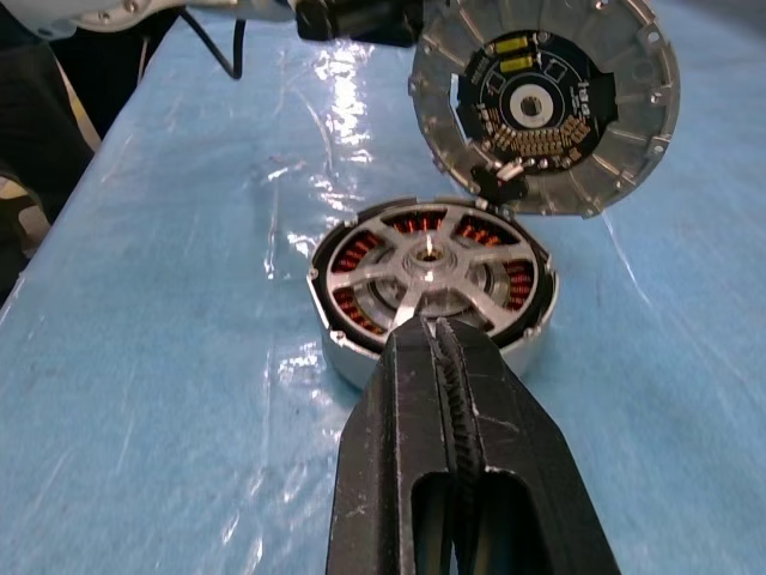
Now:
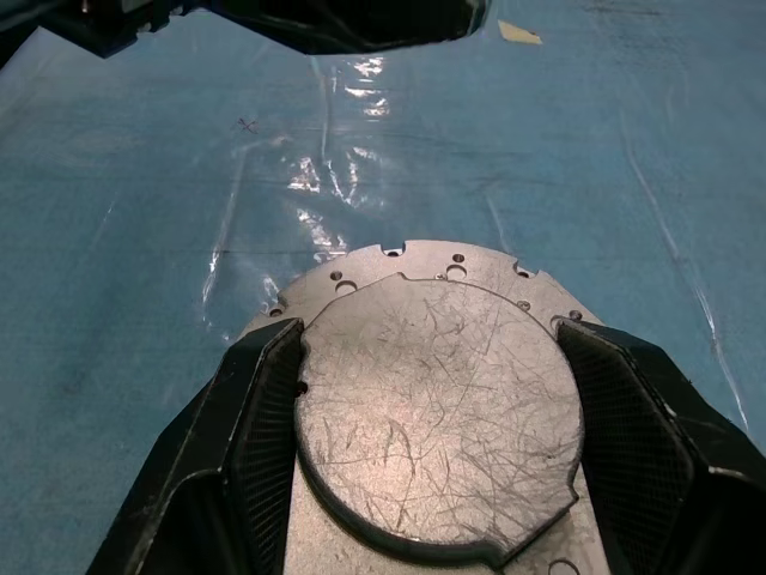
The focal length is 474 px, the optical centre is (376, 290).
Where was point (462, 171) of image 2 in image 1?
[428, 166]
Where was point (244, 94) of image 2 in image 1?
[269, 140]
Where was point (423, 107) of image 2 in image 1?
[396, 131]
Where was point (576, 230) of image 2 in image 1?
hidden
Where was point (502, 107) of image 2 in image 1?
hidden
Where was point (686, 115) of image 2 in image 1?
hidden
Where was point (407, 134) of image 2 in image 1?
[387, 149]
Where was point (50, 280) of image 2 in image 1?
[170, 263]
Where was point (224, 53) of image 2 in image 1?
[249, 117]
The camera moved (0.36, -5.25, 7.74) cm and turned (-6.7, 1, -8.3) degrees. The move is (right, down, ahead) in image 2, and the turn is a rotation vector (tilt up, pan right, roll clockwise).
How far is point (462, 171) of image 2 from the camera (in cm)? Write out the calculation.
Same point in image 1: (428, 166)
Lens distortion: small
With the camera's turn undone = (428, 166) rotated by (6.7, -1, 8.3) degrees = (444, 114)
Shift in y = 114 - 171 = -57 px
Pixels from centre = 114 - 290 = -176 px
Depth = (focal length * move down - pixels from centre * move ahead) / shift = (474 * (-5.25) - (-176) * 7.74) / (-57) = (-2488.5 - (-1362.24)) / (-57) = -1126.26 / (-57) = 19.8 cm
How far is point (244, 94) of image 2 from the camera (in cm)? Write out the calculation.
Same point in image 1: (269, 140)
Lens distortion: small
With the camera's turn undone = (269, 140) rotated by (6.7, -1, 8.3) degrees = (283, 60)
Shift in x = 283 - 244 = 39 px
Pixels from centre = 283 - 376 = -93 px
Depth = (focal length * move right - pixels from centre * move ahead) / shift = (474 * 0.36 - (-93) * 7.74) / 39 = (170.64 - (-719.82)) / 39 = 890.46 / 39 = 22.8 cm
